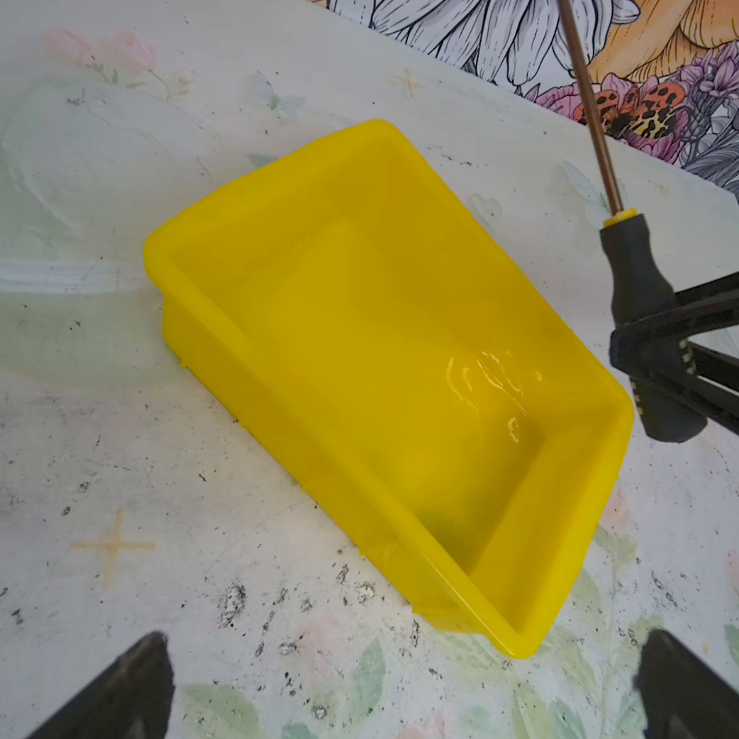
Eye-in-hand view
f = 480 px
What's the distance between the gripper's fingertips and the screwdriver?
A: 17 centimetres
B: 11 centimetres
A

Please find the distance between the yellow bin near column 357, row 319 and the gripper's fingertips.
A: 12 centimetres
B: 54 centimetres
C: 25 centimetres
C

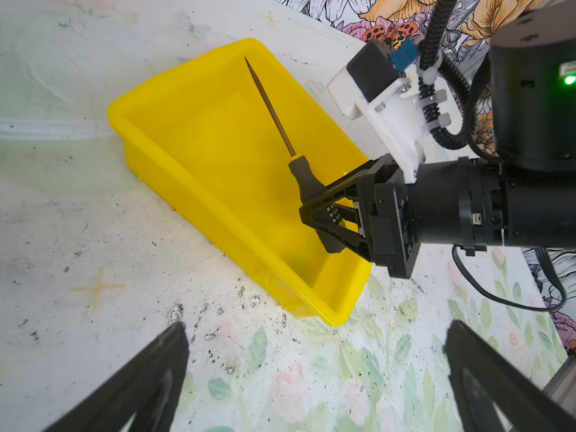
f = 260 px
What's the distance between the gripper's fingertips and the yellow bin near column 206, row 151?
A: 35 centimetres
B: 25 centimetres
C: 18 centimetres
D: 50 centimetres
B

Please find the distance between the screwdriver and the gripper's fingertips.
A: 17 centimetres
B: 37 centimetres
A

